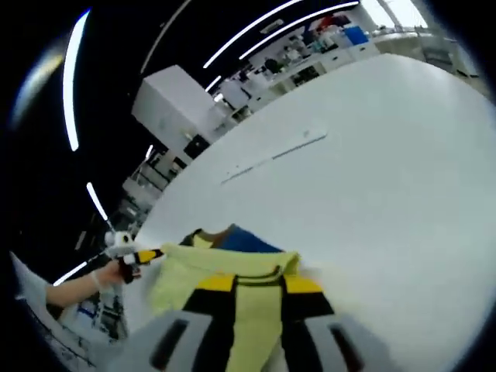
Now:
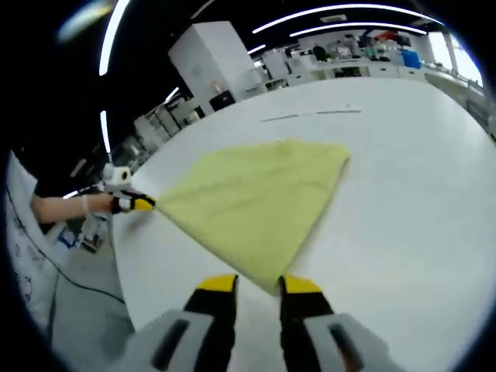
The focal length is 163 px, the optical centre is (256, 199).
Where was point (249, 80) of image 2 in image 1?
[215, 118]
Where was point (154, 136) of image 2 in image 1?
[146, 195]
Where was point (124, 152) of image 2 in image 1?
[122, 216]
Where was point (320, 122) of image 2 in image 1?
[276, 175]
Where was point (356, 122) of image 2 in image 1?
[320, 164]
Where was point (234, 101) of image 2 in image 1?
[207, 144]
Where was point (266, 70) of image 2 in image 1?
[226, 103]
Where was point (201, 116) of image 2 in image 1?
[182, 166]
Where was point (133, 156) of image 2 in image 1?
[132, 218]
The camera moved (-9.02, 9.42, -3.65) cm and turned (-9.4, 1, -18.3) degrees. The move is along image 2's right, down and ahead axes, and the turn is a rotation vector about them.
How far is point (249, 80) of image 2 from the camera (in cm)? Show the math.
In image 1: (215, 118)
Lens distortion: too large to triangulate
Depth ≈ 214.0 cm
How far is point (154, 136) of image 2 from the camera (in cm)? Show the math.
In image 1: (146, 195)
Lens distortion: too large to triangulate
Depth ≈ 487.1 cm
